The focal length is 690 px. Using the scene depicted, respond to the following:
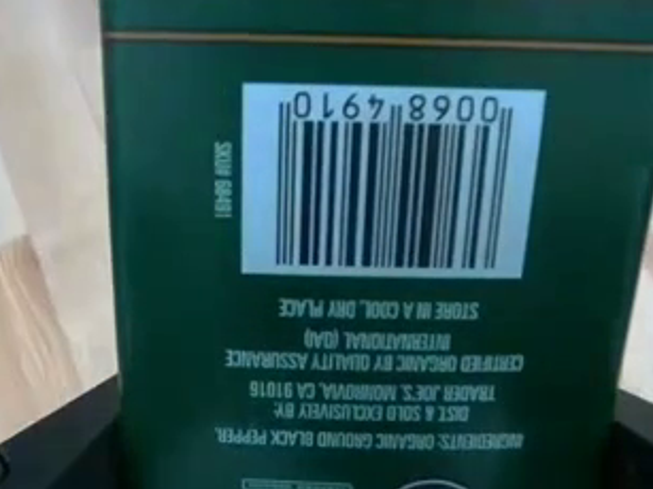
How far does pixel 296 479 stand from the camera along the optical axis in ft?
0.250

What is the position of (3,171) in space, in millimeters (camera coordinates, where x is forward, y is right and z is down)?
(291, -140, -32)

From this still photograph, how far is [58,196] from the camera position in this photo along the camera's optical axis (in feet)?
0.936

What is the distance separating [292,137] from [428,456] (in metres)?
0.038

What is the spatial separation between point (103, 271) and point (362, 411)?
0.216 m

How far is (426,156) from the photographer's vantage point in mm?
66

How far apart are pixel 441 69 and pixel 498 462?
4.3 cm

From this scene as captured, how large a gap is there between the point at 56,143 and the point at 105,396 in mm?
236

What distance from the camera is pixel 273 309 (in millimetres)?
70

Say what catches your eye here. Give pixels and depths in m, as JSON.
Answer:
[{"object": "dark green rectangular spice tin", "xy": [390, 281], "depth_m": 0.070}]

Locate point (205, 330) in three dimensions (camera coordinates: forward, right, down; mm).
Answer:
(71, -13, 9)

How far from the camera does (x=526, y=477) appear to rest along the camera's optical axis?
78mm

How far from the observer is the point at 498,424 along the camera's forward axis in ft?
0.248

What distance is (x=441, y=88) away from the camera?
0.065 metres

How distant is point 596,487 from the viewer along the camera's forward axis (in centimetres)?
8.2
